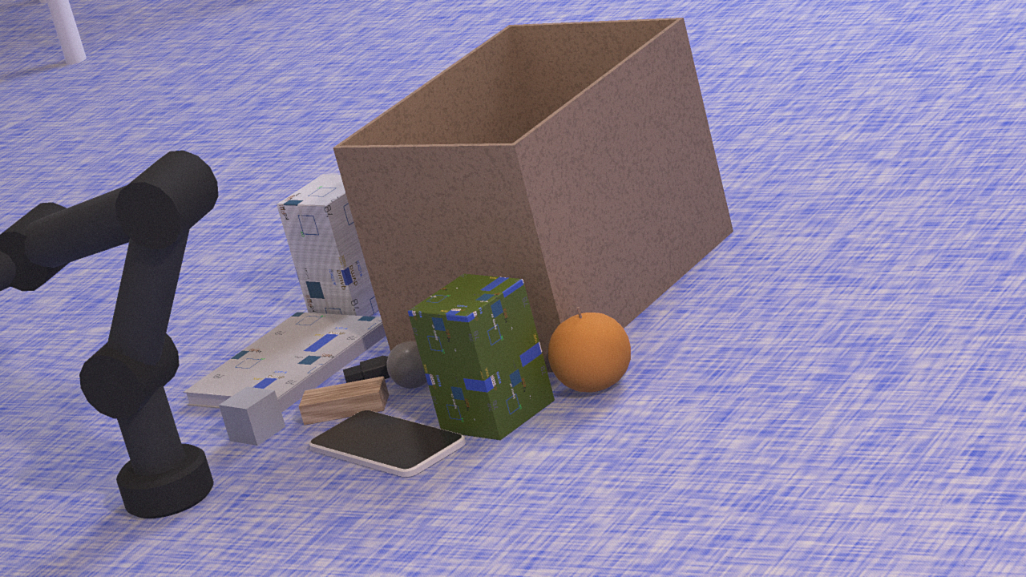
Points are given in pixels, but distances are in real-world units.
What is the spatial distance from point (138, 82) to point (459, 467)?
4.787 ft

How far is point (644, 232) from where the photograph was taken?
8.992ft

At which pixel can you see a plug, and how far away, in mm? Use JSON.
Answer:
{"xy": [367, 369], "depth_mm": 2736}

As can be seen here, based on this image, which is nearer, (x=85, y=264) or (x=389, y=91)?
(x=85, y=264)

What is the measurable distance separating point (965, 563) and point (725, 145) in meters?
1.003

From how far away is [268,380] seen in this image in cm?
277.0

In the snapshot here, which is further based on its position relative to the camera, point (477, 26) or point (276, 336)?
point (477, 26)

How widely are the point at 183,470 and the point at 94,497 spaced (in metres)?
0.123

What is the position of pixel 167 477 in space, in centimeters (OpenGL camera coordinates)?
(-29.6, -16.2, -256.7)

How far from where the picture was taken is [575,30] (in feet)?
9.381

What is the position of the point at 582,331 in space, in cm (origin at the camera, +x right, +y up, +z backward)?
(6.0, -3.7, -257.0)

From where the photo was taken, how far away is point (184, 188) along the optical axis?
2.445m

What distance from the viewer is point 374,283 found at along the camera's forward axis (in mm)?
2733

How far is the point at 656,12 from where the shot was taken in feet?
11.758

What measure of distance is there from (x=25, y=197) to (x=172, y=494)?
102.9 cm

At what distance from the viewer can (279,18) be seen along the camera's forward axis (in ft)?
13.021

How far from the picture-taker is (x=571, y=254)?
2.645 metres

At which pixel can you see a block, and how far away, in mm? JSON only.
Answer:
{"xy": [343, 400], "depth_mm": 2675}
